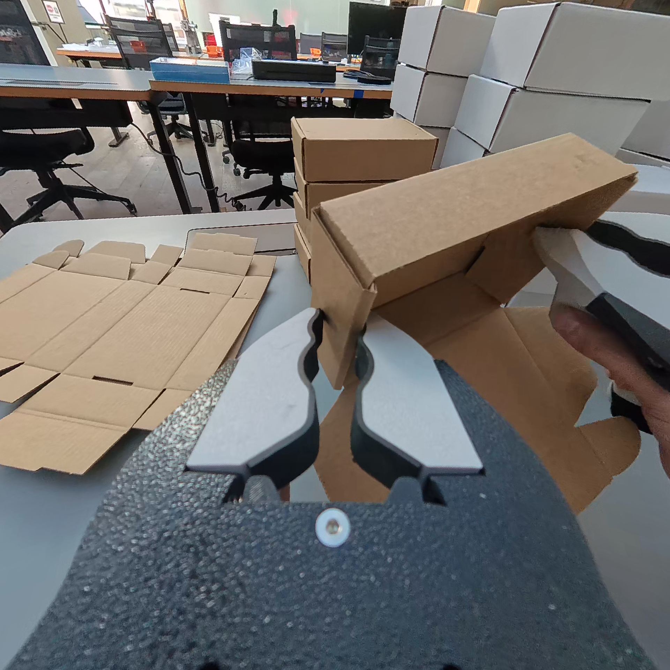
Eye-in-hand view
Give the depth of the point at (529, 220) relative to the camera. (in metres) 0.163 m
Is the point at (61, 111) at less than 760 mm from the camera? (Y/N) N
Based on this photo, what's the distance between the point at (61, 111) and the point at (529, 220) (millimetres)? 1902 mm
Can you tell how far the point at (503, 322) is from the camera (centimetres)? 20.6 cm
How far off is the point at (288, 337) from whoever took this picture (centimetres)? 10.4 cm
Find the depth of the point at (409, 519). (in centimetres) 5.0 cm
